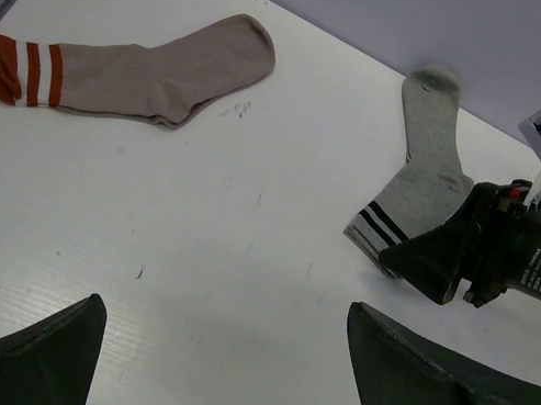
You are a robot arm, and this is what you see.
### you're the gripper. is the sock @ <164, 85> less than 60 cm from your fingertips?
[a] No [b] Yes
b

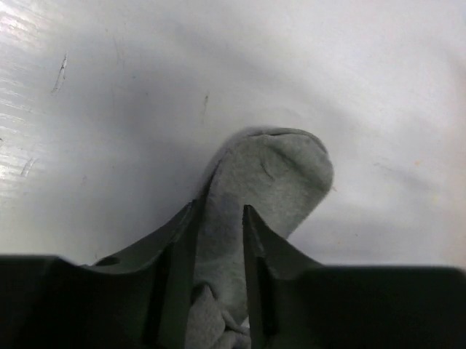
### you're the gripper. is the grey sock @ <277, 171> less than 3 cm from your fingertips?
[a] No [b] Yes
a

